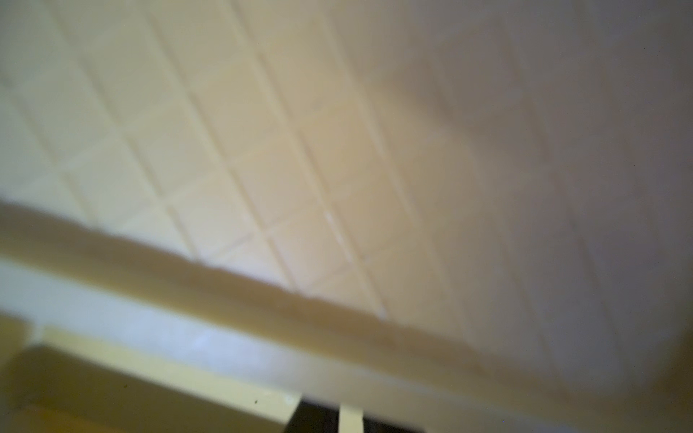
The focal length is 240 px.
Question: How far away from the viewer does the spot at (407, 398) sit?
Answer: 5.6 cm

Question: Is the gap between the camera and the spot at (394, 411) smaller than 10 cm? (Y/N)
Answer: Y

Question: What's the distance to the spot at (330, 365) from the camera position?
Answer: 5.6 cm

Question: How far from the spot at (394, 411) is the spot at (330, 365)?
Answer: 2.1 cm

